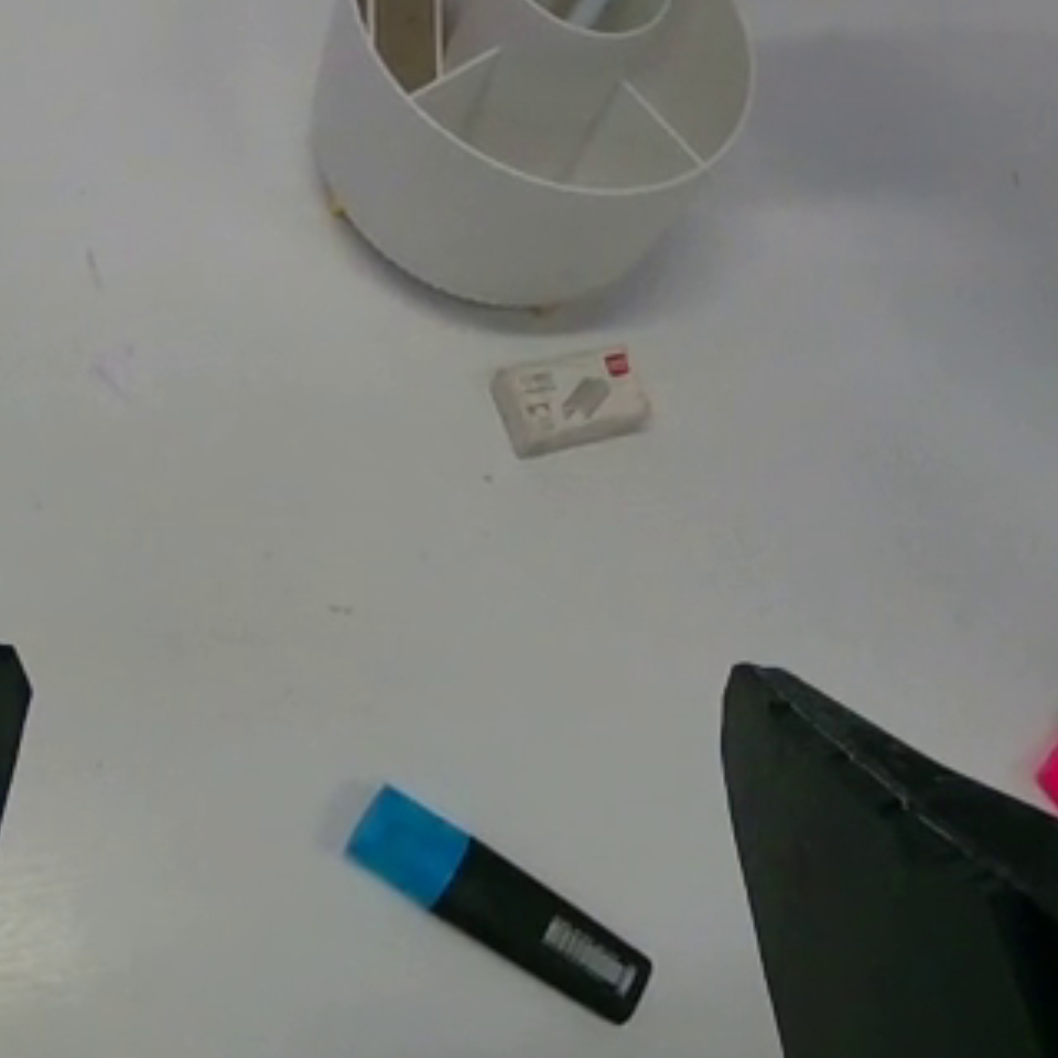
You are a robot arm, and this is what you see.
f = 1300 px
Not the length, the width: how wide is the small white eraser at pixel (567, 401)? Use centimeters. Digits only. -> 3.3
